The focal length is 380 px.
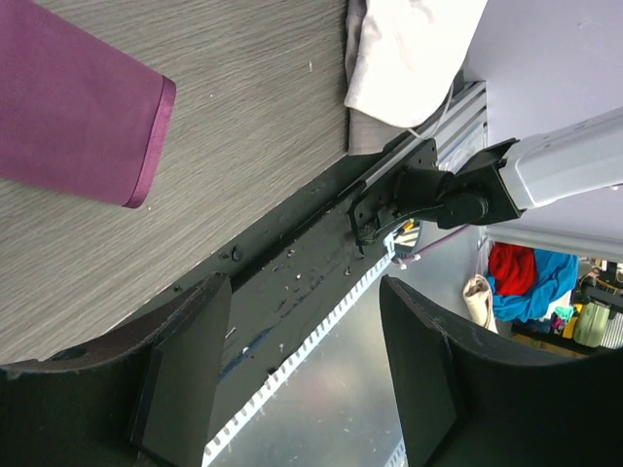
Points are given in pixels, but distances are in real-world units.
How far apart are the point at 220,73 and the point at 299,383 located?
1.039 feet

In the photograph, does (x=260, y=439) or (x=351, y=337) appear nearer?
(x=260, y=439)

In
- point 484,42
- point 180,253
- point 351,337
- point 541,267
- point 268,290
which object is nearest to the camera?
point 180,253

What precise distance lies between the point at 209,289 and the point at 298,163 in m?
0.246

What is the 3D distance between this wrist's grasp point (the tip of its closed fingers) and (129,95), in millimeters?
151

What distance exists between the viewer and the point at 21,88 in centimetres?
18.0

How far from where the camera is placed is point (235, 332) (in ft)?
1.100

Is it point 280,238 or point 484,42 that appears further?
point 484,42

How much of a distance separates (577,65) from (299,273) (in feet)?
1.722

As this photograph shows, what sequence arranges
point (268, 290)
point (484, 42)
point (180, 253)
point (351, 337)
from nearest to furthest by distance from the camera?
point (180, 253) → point (268, 290) → point (351, 337) → point (484, 42)

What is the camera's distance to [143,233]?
0.850 ft

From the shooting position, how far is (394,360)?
0.126 m

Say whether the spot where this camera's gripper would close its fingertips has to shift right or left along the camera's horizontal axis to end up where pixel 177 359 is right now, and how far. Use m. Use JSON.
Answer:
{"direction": "left", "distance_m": 0.029}

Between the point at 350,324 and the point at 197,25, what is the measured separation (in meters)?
0.353

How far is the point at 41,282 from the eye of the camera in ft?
0.717

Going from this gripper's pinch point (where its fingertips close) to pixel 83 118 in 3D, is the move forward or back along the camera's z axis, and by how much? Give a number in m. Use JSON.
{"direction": "forward", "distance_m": 0.049}

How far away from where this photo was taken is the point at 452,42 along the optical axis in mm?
455

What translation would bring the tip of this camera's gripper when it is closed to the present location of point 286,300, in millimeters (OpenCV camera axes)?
(-22, 45, 228)

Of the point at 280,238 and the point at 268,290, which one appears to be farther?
the point at 280,238

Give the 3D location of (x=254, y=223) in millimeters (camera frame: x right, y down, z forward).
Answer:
(-53, -11, 351)

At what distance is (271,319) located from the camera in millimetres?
366

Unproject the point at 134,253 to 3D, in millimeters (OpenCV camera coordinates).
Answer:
(-120, 12, 257)

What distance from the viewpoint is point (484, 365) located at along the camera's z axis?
2.49 inches

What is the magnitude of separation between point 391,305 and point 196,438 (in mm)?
72

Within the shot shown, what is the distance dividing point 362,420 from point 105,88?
1.690 feet

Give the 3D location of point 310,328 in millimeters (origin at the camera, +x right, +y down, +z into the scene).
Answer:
(-3, 99, 410)

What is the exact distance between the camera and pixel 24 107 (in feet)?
0.594
